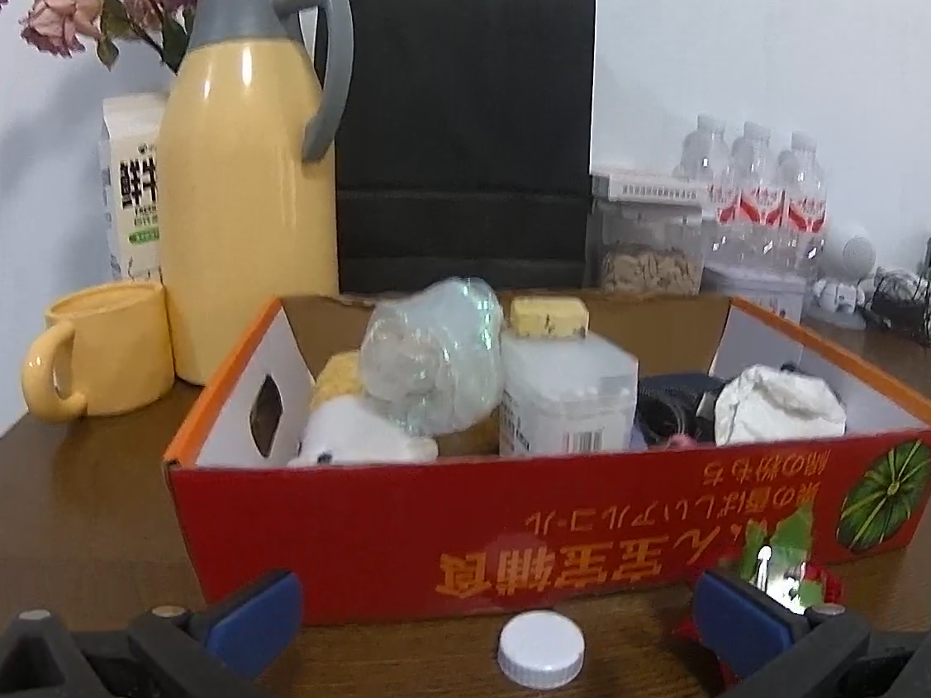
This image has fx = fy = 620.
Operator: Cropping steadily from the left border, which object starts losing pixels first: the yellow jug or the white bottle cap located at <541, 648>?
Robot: The yellow jug.
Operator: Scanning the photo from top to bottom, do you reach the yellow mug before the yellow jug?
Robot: No.
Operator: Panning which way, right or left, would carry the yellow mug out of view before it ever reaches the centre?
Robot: Right.
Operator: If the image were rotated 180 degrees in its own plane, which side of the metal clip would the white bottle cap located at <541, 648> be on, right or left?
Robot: Right.
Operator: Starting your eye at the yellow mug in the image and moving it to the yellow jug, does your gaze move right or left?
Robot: Right.
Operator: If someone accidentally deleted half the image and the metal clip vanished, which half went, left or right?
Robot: Right.
